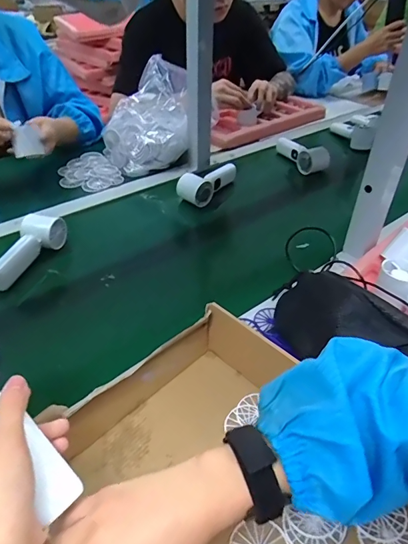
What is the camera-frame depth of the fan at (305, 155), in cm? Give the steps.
Opposite edges: (276, 150), (330, 162)
Real span across the line of sight ≈ 13.0 cm
Span in pixels = √((330 - 276)² + (162 - 150)²) = 55 px
Focal length ≈ 400 px
Distance from the camera = focal length · real span / span in pixels = 400 · 13.0 / 55 = 94.5 cm
